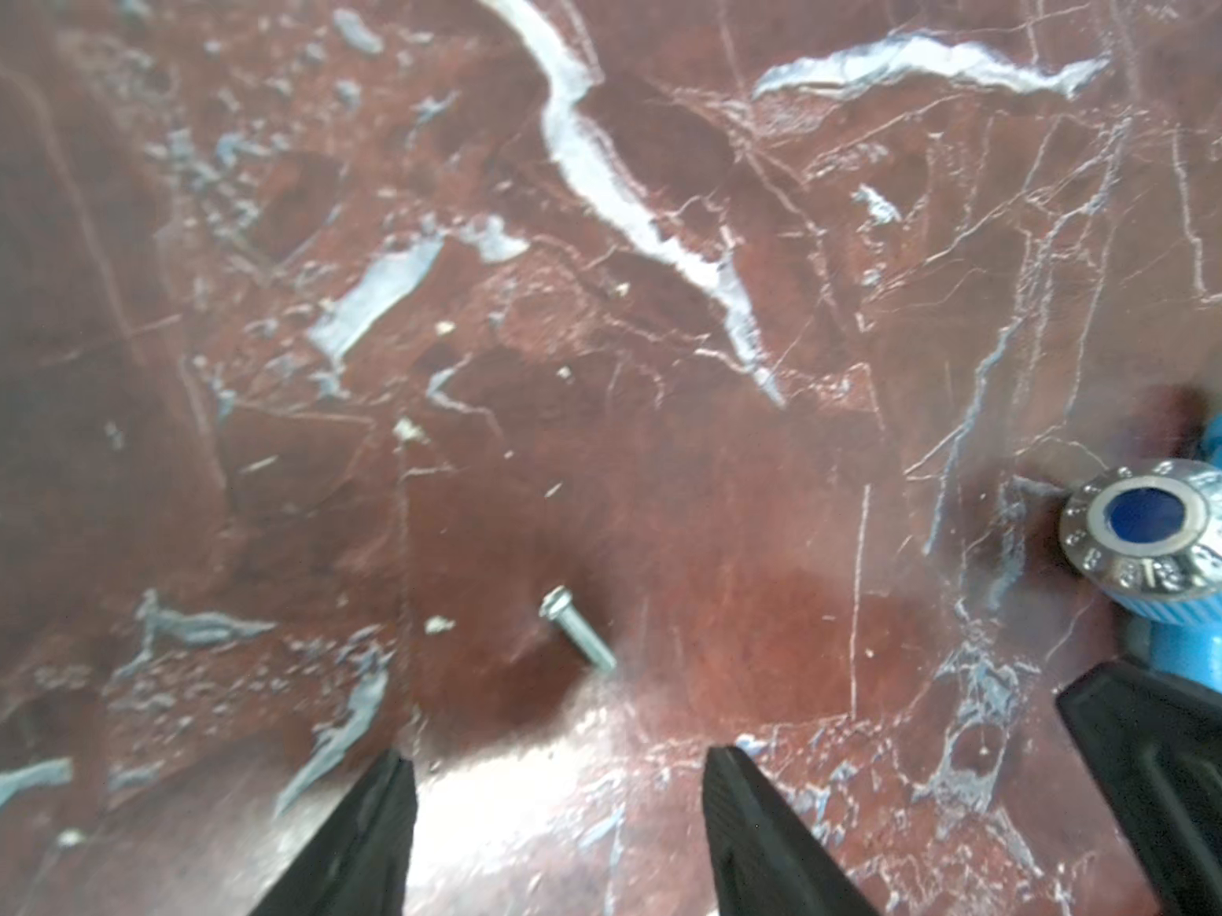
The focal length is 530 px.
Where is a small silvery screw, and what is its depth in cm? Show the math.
Location: (557, 607)
Edge pixels: (546, 595), (616, 664)
Apparent size = √((616 − 546)² + (664 − 595)²) = 98 px
True size ≈ 2.3 cm
Distance from the camera = focal length × true size ÷ apparent size = 530 × 2.3 ÷ 98 = 12.4 cm
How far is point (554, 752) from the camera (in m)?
0.123
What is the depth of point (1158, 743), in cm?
10.1
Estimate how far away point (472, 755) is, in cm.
11.8
